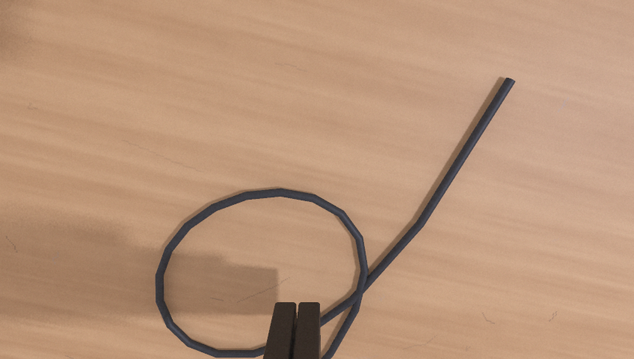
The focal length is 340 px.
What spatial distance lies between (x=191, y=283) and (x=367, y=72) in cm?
11.0

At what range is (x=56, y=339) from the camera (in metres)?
0.151

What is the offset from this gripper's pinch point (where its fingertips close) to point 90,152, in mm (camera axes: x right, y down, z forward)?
(-77, -64, 1)

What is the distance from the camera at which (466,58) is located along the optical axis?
0.114 m

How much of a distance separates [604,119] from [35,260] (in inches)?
8.88

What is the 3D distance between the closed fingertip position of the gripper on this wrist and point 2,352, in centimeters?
14.1

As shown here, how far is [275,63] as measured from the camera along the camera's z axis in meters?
0.115

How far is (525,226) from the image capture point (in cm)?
13.3

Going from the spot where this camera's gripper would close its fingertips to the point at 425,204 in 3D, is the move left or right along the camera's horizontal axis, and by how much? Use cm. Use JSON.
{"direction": "right", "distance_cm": 4.9}

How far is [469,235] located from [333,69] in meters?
0.083

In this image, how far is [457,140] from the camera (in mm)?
123

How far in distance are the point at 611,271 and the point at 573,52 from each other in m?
0.091

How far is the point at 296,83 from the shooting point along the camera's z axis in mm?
117

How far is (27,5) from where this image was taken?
11.0 centimetres

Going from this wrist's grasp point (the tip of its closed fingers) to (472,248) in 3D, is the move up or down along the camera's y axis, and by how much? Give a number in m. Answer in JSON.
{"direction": "up", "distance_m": 0.027}

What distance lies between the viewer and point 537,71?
0.115 m

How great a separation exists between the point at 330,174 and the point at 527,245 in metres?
0.085

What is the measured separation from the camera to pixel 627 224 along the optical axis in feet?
0.434

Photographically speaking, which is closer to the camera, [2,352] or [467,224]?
[467,224]

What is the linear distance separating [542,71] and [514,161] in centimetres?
3.2

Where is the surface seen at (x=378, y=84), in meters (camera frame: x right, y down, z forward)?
(0.021, -0.033, 0.117)

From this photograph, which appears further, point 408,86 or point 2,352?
point 2,352

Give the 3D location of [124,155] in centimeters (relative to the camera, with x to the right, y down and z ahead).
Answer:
(-7.1, -0.9, 12.5)

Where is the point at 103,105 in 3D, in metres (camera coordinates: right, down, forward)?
(-0.076, -0.026, 0.120)
